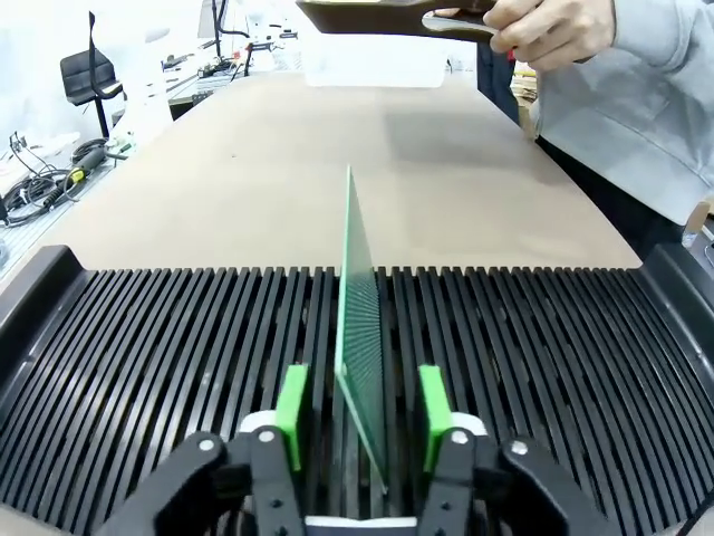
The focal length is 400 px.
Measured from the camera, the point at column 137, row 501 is 6.8 cm away.
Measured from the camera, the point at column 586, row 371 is 18.1 cm away.
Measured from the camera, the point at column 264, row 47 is 171.5 cm away.
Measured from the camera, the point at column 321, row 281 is 24.0 cm away.
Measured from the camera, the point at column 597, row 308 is 21.4 cm away.
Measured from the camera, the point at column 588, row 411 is 16.3 cm away.
